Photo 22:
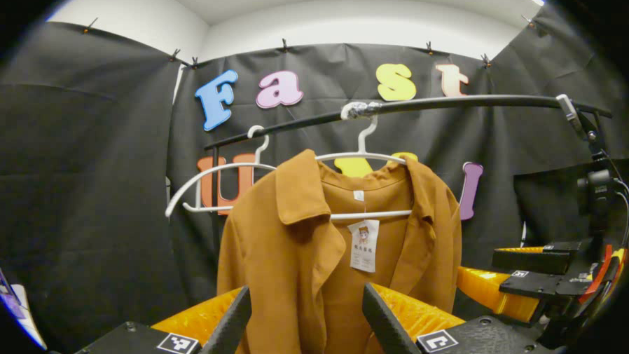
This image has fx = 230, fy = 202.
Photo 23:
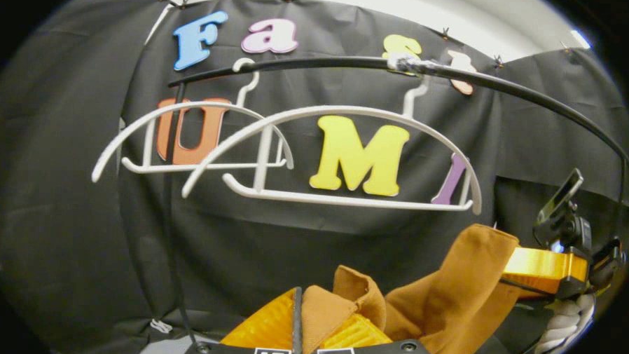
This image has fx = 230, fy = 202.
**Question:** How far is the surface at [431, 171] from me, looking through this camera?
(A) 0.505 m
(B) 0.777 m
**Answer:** B

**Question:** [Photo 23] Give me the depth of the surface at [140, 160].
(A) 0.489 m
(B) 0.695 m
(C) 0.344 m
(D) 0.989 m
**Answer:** B

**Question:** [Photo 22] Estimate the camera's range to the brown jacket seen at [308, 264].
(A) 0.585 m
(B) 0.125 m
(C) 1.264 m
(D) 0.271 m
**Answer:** D

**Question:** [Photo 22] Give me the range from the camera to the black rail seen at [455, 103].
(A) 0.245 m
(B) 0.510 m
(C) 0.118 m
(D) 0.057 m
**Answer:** A

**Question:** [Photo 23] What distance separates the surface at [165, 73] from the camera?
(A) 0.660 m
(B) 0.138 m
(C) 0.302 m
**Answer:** A

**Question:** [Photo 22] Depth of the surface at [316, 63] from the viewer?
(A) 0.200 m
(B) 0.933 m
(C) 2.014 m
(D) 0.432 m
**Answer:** B

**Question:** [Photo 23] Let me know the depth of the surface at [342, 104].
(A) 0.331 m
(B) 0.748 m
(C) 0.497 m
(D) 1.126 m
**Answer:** B

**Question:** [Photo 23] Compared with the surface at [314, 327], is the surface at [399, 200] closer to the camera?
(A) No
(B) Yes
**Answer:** A

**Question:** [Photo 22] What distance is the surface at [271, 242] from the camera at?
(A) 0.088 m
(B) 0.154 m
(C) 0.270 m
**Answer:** C

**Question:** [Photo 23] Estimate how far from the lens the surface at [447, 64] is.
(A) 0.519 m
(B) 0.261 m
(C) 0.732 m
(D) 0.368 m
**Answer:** C

